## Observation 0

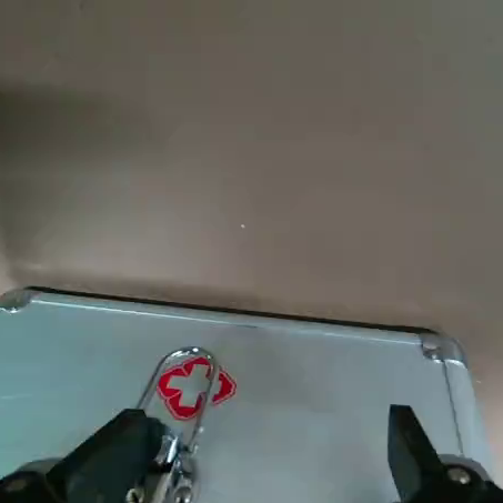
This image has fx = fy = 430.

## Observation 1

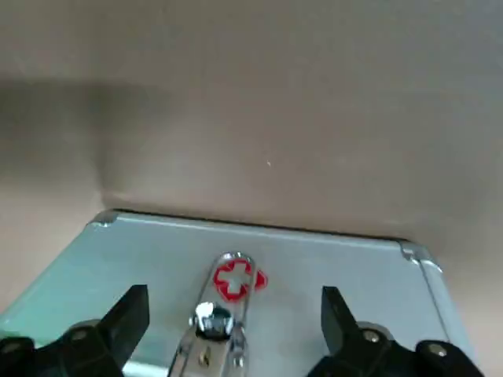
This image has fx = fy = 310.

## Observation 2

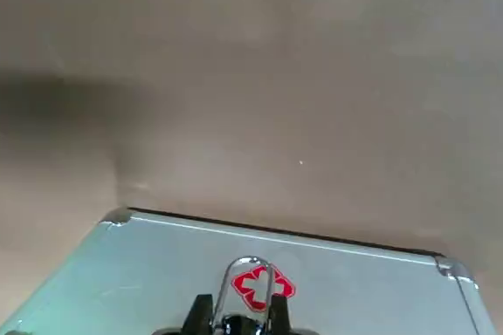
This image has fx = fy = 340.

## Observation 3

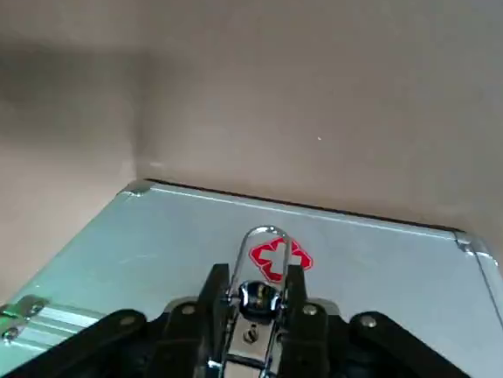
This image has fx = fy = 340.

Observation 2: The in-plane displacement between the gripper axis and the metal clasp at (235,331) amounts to 2 millimeters to the left and 2 millimeters down.
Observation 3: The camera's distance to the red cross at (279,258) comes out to 184 millimeters.
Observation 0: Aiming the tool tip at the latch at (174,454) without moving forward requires 31 millimeters to the left and 9 millimeters down.
